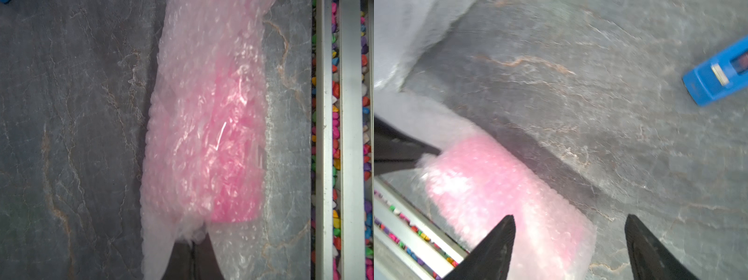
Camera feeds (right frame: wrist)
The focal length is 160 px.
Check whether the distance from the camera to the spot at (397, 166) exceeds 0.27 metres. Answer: no
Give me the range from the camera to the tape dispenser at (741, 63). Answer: The depth is 18.6 centimetres.
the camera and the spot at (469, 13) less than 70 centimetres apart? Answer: yes
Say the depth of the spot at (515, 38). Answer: Maybe 27.0 centimetres.
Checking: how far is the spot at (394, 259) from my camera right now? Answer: Its depth is about 25.8 centimetres.
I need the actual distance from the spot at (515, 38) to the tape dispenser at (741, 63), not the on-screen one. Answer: About 32.6 centimetres.
